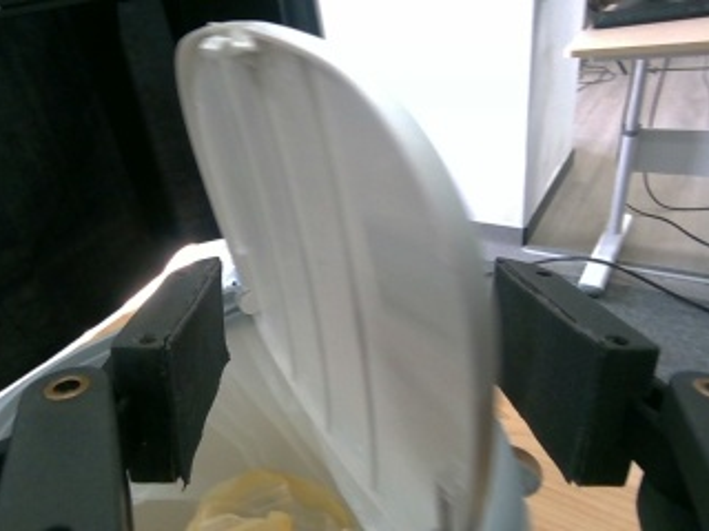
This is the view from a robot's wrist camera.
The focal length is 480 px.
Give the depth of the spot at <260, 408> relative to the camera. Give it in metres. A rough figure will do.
About 0.26 m
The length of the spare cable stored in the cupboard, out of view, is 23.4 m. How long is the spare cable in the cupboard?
The spare cable is 23.4 m long.
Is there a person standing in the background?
No, nobody is visible.
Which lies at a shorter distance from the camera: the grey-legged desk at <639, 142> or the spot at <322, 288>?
The spot at <322, 288>
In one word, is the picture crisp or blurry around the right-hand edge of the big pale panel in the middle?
Blurry
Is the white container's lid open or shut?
The lid is open.
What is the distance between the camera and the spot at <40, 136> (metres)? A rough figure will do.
About 1.16 m
